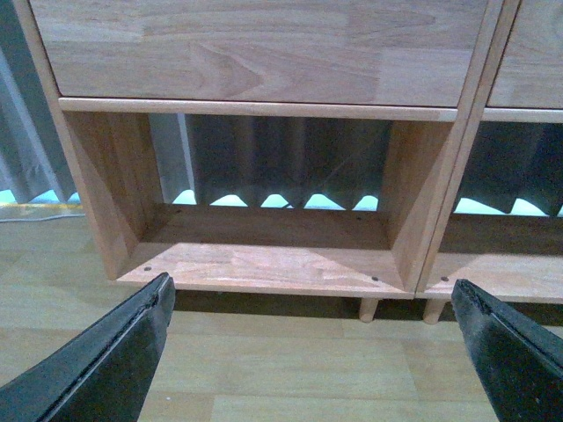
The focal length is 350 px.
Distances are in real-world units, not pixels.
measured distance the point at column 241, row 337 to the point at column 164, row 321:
66.5 centimetres
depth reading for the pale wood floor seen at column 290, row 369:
65.7 centimetres
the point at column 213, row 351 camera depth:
69.0 centimetres
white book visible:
No
